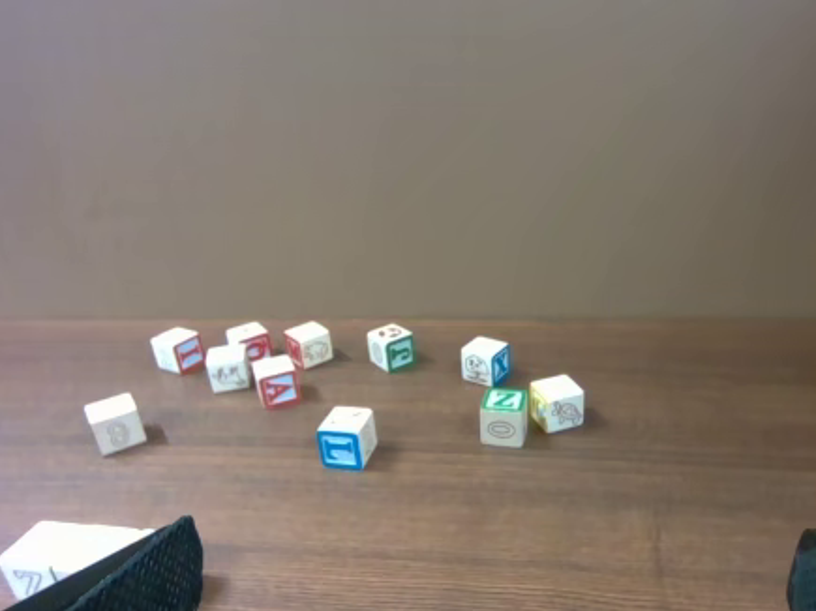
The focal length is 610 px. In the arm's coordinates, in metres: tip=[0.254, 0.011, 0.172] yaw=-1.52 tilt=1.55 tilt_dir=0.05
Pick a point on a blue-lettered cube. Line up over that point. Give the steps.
Blue-lettered cube: pixel (488, 353)
Where the gripper would land: below the picture
Gap right in the picture ≈ -0.012 m
Gap up in the picture ≈ 0.380 m
Picture right, in the arm's axes = (cos(yaw), sin(yaw)) = (cos(-1.52), sin(-1.52)) = (0.051, -0.999)
Picture up, in the arm's axes = (-sin(yaw), cos(yaw)) = (0.999, 0.051)
Move = gap right × picture right + gap up × picture up = -0.012 × (0.051, -0.999) + 0.380 × (0.999, 0.051) = (0.379, 0.031) m
Goal = tip + move = (0.254, 0.011) + (0.379, 0.031) = (0.633, 0.042) m
Length of the move = √(0.379² + 0.031²) = 0.380 m
Lined up already (within 0.02 m)? 0.380 ≥ 0.02, so no
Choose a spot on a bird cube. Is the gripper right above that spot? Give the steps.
Bird cube: pixel (346, 437)
Where the gripper would land: below the picture
Gap right in the picture ≈ -0.106 m
Gap up in the picture ≈ 0.269 m
Picture right, in the arm's axes = (cos(yaw), sin(yaw)) = (cos(-1.52), sin(-1.52)) = (0.051, -0.999)
Picture up, in the arm's axes = (-sin(yaw), cos(yaw)) = (0.999, 0.051)
Move = gap right × picture right + gap up × picture up = -0.106 × (0.051, -0.999) + 0.269 × (0.999, 0.051) = (0.263, 0.120) m
Goal = tip + move = (0.254, 0.011) + (0.263, 0.120) = (0.517, 0.131) m
Length of the move = √(0.263² + 0.120²) = 0.289 m
Lined up (within 0.02 m)? 0.289 ≥ 0.02, so no
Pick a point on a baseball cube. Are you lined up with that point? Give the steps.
Baseball cube: pixel (113, 415)
Where the gripper would land: below the picture
Gap right in the picture ≈ -0.282 m
Gap up in the picture ≈ 0.297 m
Picture right, in the arm's axes = (cos(yaw), sin(yaw)) = (cos(-1.52), sin(-1.52)) = (0.051, -0.999)
Picture up, in the arm's axes = (-sin(yaw), cos(yaw)) = (0.999, 0.051)
Move = gap right × picture right + gap up × picture up = -0.282 × (0.051, -0.999) + 0.297 × (0.999, 0.051) = (0.282, 0.297) m
Goal = tip + move = (0.254, 0.011) + (0.282, 0.297) = (0.536, 0.308) m
Length of the move = √(0.282² + 0.297²) = 0.410 m
Lined up (within 0.02 m)? 0.410 ≥ 0.02, so no
